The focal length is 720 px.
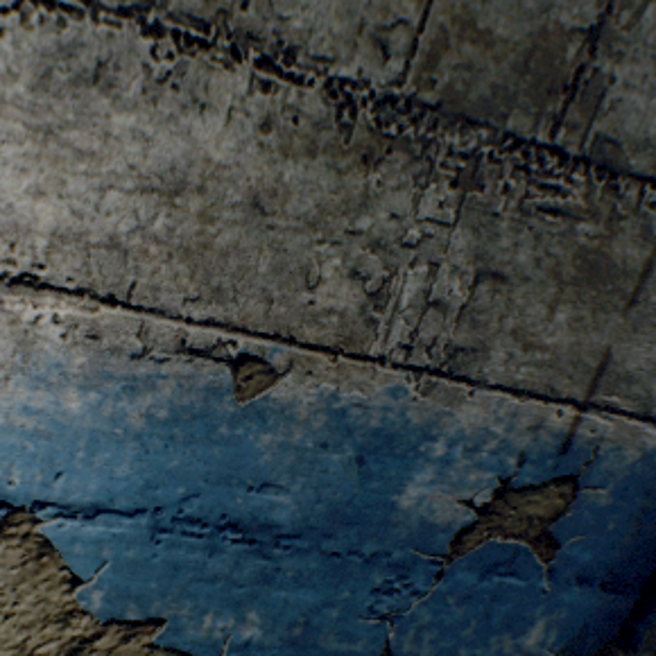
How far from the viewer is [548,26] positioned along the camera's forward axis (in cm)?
106

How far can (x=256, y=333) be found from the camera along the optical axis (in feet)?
3.47

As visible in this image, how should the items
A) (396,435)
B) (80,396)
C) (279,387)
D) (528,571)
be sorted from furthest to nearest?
(528,571) → (396,435) → (279,387) → (80,396)

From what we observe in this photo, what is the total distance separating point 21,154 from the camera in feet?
2.96

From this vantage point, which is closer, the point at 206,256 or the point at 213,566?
the point at 206,256

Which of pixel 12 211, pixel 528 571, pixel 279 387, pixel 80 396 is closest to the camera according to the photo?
pixel 12 211

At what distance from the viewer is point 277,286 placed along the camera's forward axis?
1047mm

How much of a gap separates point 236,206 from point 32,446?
451 millimetres

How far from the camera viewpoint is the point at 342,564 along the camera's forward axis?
4.00 ft

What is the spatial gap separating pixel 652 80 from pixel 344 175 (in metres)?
0.45

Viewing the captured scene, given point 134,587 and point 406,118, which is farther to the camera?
point 134,587

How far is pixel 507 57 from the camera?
1056 mm

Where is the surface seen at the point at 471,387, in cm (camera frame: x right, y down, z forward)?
(22, 10, 119)

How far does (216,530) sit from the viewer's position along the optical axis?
1.13m

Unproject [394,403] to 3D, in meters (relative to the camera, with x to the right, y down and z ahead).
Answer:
(0.10, 0.13, 1.16)

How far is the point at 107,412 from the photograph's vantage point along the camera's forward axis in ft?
3.36

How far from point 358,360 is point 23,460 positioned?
52 centimetres

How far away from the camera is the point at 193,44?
3.06 feet

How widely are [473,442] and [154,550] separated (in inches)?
21.8

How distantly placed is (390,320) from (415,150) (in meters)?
0.24

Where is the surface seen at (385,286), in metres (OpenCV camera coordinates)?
(0.08, -0.05, 1.10)

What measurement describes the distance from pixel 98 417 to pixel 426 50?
66 centimetres

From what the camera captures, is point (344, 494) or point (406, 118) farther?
point (344, 494)
